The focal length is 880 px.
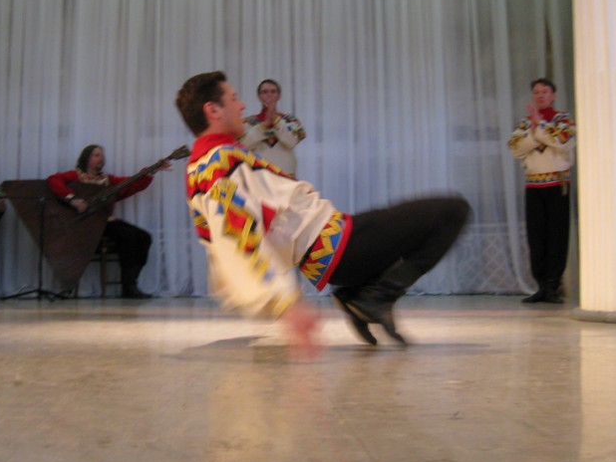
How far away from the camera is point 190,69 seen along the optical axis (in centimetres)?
625

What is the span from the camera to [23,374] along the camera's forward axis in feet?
7.01

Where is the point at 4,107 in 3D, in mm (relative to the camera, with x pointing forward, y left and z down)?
(6194, 2150, -879)

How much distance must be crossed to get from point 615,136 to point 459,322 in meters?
0.97

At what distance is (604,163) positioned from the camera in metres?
3.48

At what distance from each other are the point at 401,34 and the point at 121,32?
6.54 feet

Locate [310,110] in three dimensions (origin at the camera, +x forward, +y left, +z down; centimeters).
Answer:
(623, -2, -86)

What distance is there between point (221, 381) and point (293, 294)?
27 cm

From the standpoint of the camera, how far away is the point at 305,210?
2504 mm

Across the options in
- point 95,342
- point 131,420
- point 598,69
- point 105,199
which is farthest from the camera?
point 105,199

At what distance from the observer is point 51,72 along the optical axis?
6.23m

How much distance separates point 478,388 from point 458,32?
15.7ft

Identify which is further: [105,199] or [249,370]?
[105,199]

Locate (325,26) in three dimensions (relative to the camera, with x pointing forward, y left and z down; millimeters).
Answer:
(6274, -124, -1456)

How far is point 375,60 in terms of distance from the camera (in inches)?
247

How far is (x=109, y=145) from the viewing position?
20.3ft

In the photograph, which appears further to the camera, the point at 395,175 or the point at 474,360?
the point at 395,175

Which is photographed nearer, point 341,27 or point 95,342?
point 95,342

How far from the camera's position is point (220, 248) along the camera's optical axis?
2249 millimetres

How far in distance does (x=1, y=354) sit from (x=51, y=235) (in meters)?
3.23

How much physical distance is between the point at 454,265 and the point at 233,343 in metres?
3.46

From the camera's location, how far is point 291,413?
65.0 inches

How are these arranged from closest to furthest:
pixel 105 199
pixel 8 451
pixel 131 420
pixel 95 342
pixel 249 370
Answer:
pixel 8 451, pixel 131 420, pixel 249 370, pixel 95 342, pixel 105 199
